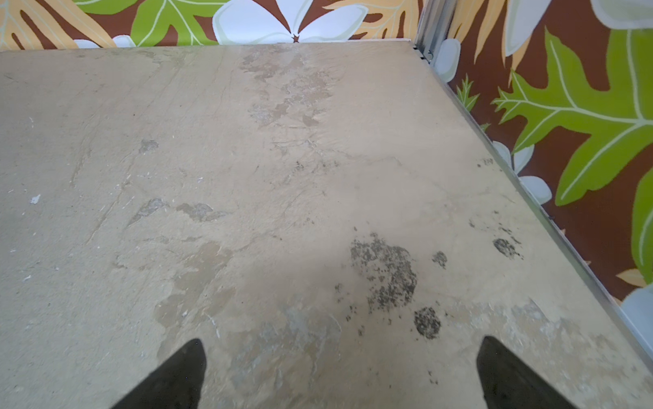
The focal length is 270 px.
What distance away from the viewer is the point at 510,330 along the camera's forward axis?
18.6 centimetres

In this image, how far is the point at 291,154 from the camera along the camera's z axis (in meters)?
0.267

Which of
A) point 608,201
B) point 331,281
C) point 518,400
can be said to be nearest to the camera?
point 518,400

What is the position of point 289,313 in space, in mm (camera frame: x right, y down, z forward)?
(-24, 67, 186)

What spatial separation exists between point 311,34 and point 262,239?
13.73 inches

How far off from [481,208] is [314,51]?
0.961ft

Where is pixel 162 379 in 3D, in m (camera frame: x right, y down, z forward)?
(-0.045, 0.044, 0.078)

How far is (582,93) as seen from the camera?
0.251 m

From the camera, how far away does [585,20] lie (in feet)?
0.784

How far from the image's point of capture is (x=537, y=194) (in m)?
0.316

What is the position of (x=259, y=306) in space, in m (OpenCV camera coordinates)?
(-0.044, 0.063, 0.187)

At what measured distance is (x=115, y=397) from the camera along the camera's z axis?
0.158 metres

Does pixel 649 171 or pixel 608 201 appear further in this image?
pixel 608 201

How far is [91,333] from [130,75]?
272mm

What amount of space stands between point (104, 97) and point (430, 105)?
363mm

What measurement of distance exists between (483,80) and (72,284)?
478 millimetres

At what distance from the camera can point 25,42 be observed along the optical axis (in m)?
0.368

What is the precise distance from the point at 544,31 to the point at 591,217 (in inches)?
7.40

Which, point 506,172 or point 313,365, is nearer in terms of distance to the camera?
point 313,365

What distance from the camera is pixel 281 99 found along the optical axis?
0.315 m

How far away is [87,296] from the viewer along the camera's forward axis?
18.5 cm

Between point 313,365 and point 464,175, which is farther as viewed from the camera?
point 464,175

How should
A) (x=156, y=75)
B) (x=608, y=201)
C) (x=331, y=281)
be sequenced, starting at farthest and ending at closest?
(x=156, y=75)
(x=608, y=201)
(x=331, y=281)
